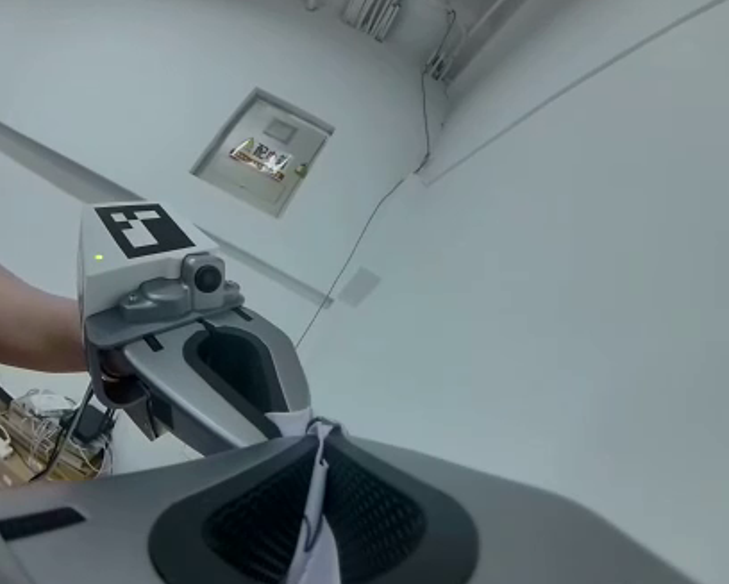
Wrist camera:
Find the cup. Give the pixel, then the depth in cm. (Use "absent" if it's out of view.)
absent
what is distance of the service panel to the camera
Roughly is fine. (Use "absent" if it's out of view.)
Approximately 118 cm
